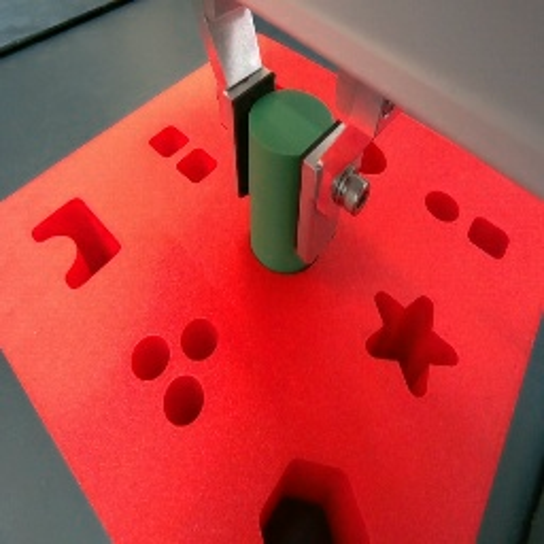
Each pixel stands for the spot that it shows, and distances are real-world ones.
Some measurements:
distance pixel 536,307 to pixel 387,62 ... 14 centimetres
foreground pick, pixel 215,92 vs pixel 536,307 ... pixel 536,307
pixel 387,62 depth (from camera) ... 7 centimetres
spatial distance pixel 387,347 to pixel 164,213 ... 12 centimetres
